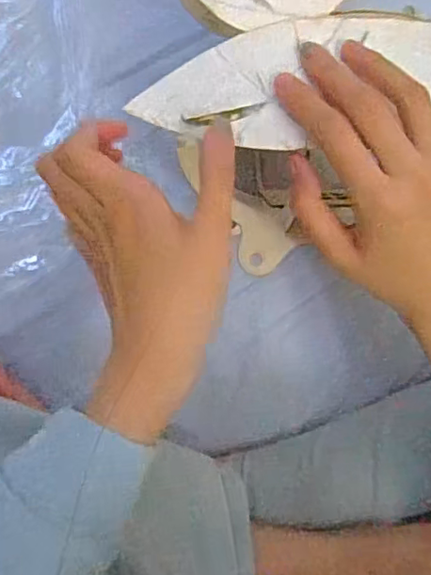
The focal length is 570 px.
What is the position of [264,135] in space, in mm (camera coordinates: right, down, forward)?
(28, -88, 320)

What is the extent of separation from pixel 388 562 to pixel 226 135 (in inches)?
12.15

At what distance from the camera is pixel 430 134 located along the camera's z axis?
0.976 ft

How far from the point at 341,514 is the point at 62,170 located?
310 mm

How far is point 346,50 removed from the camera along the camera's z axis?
0.32 m

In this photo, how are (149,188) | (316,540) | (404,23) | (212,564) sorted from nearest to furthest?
(149,188) < (404,23) < (212,564) < (316,540)

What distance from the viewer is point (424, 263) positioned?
0.32 meters

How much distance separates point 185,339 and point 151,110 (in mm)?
140

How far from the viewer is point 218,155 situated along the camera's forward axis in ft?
0.98

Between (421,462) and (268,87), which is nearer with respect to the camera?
(268,87)

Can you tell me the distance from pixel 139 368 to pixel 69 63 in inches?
11.10

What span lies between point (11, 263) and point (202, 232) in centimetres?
20.4

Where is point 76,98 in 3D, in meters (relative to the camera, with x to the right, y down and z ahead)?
(-0.112, -0.153, 0.442)

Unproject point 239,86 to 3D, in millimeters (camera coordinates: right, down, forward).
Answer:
(14, -118, 322)

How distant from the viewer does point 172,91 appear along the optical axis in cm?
33.0

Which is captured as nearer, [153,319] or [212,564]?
[153,319]

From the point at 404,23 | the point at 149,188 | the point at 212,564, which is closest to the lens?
the point at 149,188

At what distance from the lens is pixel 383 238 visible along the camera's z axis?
0.30 meters

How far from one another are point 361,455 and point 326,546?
6.7 cm

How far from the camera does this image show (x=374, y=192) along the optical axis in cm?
29.5

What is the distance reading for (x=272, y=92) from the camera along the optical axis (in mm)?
317

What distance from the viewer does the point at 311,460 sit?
444mm

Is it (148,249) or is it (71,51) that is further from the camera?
(71,51)
